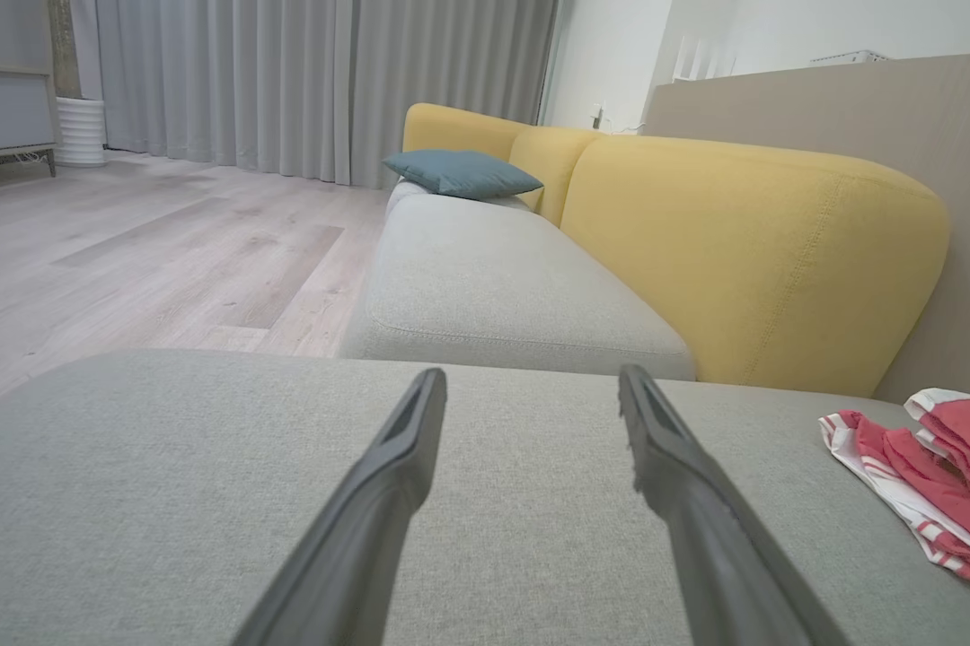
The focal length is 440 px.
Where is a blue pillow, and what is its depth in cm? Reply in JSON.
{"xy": [459, 173], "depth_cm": 161.5}
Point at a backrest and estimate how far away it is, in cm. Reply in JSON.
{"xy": [778, 245], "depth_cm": 65.4}
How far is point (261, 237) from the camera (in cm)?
186.4
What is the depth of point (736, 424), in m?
0.437
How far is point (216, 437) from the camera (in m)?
0.298
